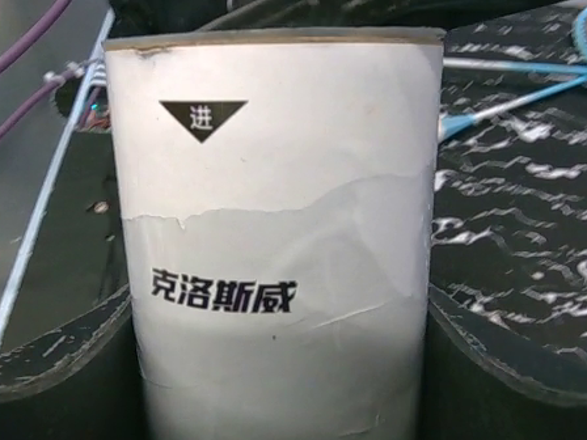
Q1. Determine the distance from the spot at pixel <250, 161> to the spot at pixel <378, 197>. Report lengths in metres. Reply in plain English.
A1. Straight-line distance, the spot at pixel <250, 161> to the spot at pixel <378, 197>: 0.02 meters.

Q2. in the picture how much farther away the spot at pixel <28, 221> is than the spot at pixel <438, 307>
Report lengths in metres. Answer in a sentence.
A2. Behind the spot at pixel <438, 307>, at a greater camera distance, sits the spot at pixel <28, 221>, by 0.30 meters.

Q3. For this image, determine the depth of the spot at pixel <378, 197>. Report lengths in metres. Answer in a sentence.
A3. The depth at the spot at pixel <378, 197> is 0.08 meters.

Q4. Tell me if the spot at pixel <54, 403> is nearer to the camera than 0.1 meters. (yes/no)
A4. Yes

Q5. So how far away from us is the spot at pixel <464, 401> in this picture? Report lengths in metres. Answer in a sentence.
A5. Seen from the camera, the spot at pixel <464, 401> lies at a depth of 0.09 meters.

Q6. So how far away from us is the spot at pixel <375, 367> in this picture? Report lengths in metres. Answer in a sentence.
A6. The spot at pixel <375, 367> sits 0.09 meters from the camera.

